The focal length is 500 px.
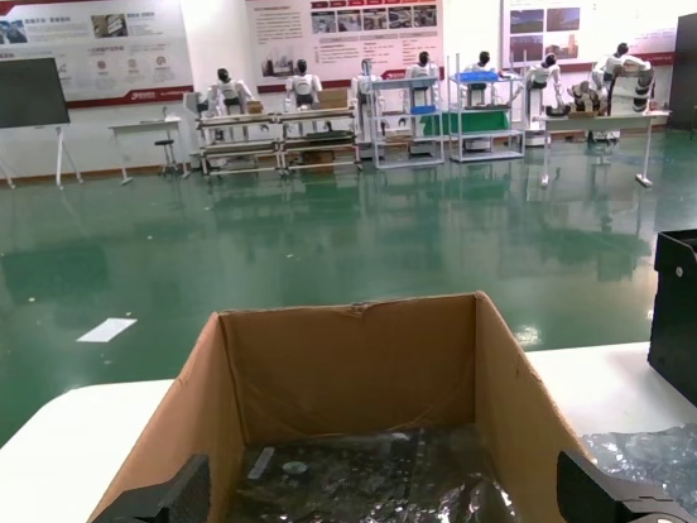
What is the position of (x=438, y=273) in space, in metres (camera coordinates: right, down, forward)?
(0.552, 0.073, 3.014)

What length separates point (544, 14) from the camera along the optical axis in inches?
248.41

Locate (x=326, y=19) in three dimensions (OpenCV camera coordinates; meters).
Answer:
(-0.284, -3.131, 6.385)

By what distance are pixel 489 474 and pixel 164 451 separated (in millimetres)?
257

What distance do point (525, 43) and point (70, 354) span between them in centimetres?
636.2

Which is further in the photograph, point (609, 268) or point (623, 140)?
point (623, 140)

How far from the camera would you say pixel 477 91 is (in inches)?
241.59

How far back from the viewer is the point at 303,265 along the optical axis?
131.69 inches

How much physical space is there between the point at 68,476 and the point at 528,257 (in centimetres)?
301.6

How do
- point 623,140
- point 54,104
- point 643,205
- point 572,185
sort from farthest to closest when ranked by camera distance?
point 623,140
point 54,104
point 572,185
point 643,205

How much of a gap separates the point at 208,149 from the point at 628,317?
520.2 centimetres

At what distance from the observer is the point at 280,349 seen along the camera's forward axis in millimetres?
456

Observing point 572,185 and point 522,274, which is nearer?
point 522,274

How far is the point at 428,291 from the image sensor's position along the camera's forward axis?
2.770 metres

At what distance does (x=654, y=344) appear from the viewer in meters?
0.562

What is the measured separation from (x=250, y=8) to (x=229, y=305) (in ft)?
16.012

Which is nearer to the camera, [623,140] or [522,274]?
[522,274]

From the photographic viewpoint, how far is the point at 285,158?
21.089 ft

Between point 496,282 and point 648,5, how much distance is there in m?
5.865

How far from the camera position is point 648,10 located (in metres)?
6.343

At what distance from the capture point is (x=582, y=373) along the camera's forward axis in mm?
572

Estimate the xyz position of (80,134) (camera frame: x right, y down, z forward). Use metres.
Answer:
(-3.377, -1.599, 6.311)

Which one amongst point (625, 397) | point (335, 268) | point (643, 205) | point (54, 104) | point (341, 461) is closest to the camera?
point (341, 461)
